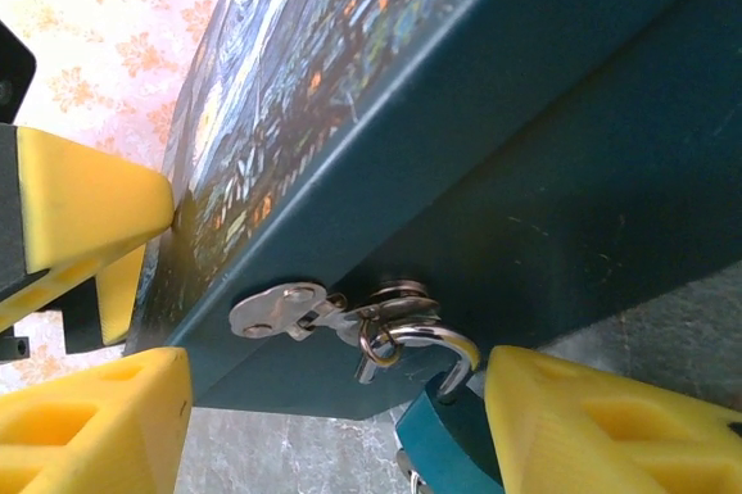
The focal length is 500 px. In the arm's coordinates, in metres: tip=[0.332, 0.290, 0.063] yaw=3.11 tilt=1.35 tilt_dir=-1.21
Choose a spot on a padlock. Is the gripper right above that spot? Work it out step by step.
Padlock: pixel (443, 443)
Where the gripper would land: (338, 370)
Offset right in the image ~ -0.005 m, ignoring height (the point only appears right of the landing spot because of the viewpoint)
Offset up in the image ~ -0.009 m
Image right, in the arm's axes = (cos(yaw), sin(yaw)) = (cos(3.11), sin(3.11)) = (-1.000, 0.032)
Image up, in the arm's axes = (-sin(yaw), cos(yaw)) = (-0.032, -1.000)
Move = offset right * image right + offset up * image up = -0.005 * (-1.000, 0.032) + (-0.009) * (-0.032, -1.000) = (0.005, 0.009) m
Target = tip + move = (0.332, 0.290) + (0.005, 0.009) = (0.337, 0.299) m
Distance to move = sqrt(0.005**2 + 0.009**2) = 0.010 m
Lined up (within 0.02 m)? 0.010 < 0.02, so yes
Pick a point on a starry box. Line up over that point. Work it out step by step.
Starry box: pixel (537, 109)
Where the gripper would land: (338, 370)
Offset right in the image ~ 0.062 m
Offset up in the image ~ 0.008 m
Image right, in the arm's axes = (cos(yaw), sin(yaw)) = (cos(3.11), sin(3.11)) = (-1.000, 0.032)
Image up, in the arm's axes = (-sin(yaw), cos(yaw)) = (-0.032, -1.000)
Move = offset right * image right + offset up * image up = 0.062 * (-1.000, 0.032) + 0.008 * (-0.032, -1.000) = (-0.062, -0.006) m
Target = tip + move = (0.332, 0.290) + (-0.062, -0.006) = (0.270, 0.284) m
Distance to move = sqrt((-0.062)**2 + (-0.006)**2) = 0.062 m
Lined up before the move (within 0.02 m)? 0.062 >= 0.02, so no
